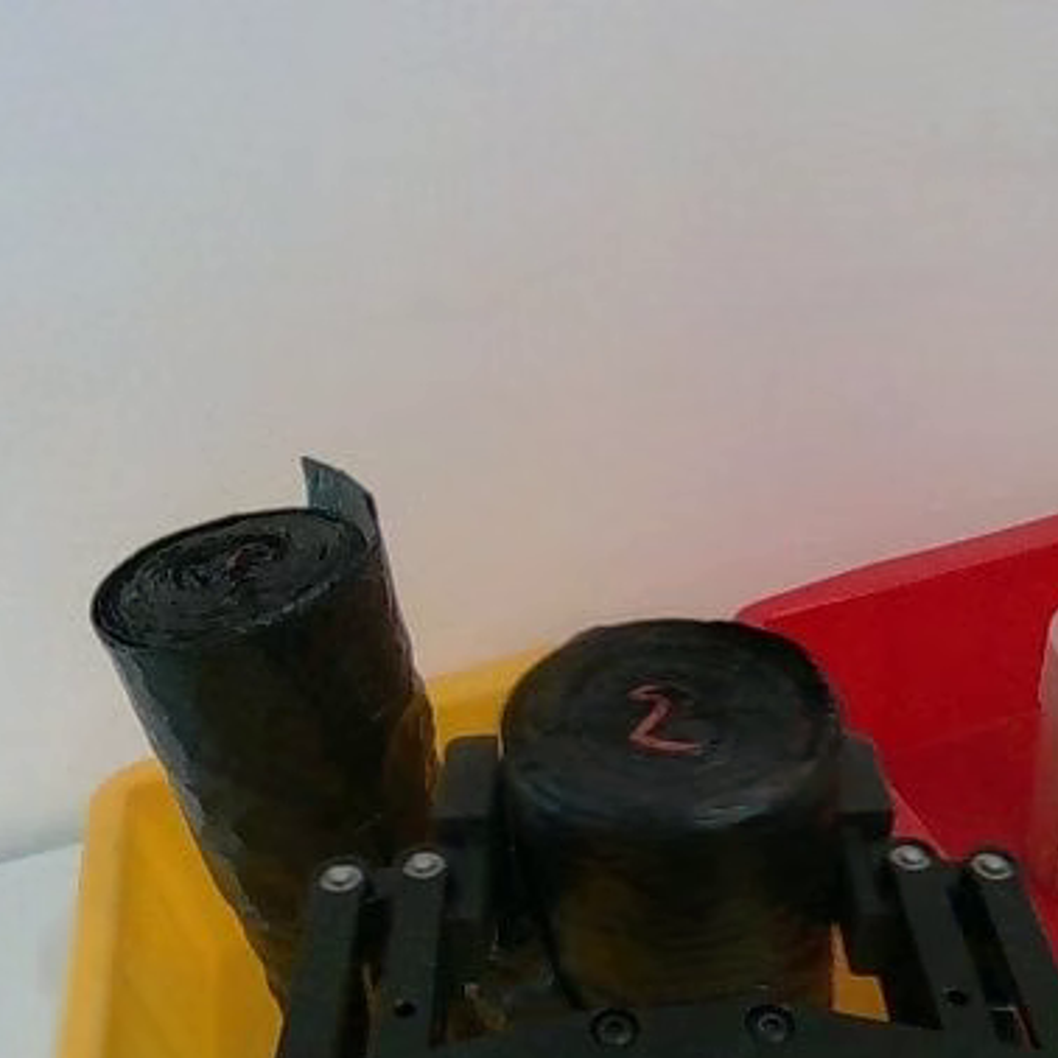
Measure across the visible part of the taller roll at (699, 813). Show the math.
Real span: about 4.4 cm
Edge pixels: (510, 813), (835, 813)
Apparent span = 835 - 510 = 325 px
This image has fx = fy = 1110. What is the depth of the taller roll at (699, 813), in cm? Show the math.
Distance = focal length * real span / apparent span = 1110 * 4.4 / 325 = 15.0 cm
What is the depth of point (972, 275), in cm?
37.7
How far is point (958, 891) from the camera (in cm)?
15.2
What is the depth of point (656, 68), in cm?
31.0
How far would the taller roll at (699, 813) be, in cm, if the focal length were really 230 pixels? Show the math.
Distance = focal length * real span / apparent span = 230 * 4.4 / 325 = 3.1 cm
